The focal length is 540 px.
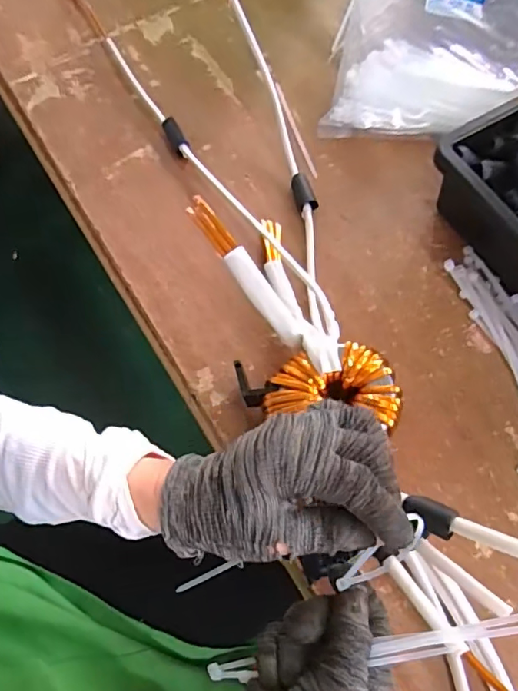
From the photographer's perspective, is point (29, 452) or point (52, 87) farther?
point (52, 87)

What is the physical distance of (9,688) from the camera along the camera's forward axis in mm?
331

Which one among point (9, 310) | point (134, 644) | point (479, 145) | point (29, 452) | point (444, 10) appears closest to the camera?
point (29, 452)

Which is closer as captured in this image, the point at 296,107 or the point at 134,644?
the point at 134,644

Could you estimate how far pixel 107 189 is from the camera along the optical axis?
51.8cm

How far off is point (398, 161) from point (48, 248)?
111.1 cm

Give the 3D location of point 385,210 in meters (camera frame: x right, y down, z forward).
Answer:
(0.109, -0.108, 0.499)

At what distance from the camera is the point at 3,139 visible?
58.38 inches

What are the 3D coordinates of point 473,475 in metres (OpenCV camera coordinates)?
(0.155, 0.097, 0.380)

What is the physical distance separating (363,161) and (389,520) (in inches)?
14.45

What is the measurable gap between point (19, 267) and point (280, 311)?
47.10 inches

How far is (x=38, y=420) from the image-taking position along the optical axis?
0.336 metres

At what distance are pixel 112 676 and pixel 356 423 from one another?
0.293 m

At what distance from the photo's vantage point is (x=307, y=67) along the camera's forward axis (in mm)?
580

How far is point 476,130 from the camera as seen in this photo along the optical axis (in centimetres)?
45.8

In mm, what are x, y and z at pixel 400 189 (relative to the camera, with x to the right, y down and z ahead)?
(124, -129, 511)

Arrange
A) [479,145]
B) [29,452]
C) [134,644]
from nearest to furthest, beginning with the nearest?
1. [29,452]
2. [134,644]
3. [479,145]

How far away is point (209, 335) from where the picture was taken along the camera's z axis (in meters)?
0.440

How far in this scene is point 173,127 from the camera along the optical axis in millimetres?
531

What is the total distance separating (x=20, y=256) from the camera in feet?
4.622

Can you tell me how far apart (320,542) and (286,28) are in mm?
531

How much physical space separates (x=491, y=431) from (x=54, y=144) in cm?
46.2

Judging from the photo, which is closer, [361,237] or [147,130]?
[361,237]
